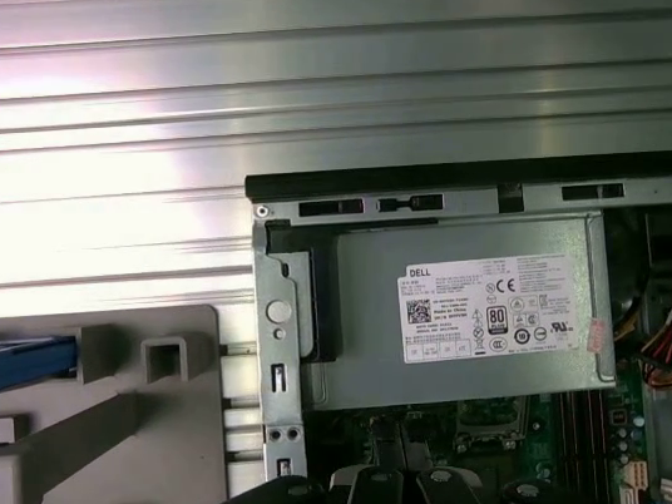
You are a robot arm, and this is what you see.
distance to the spot at <70, 128> minus distance to the spot at <386, 332>	17.5 cm
sensor-to-disk at <18, 367> distance	27.9 cm
the spot at <337, 438> depth	34.1 cm
distance camera to the spot at <288, 183>	20.8 cm
camera-to-grey holder at <151, 448> distance	36.6 cm
farther from viewpoint the spot at <381, 374> vs the spot at <59, 11>	the spot at <59, 11>
the spot at <36, 120> distance from viewpoint	39.1 cm
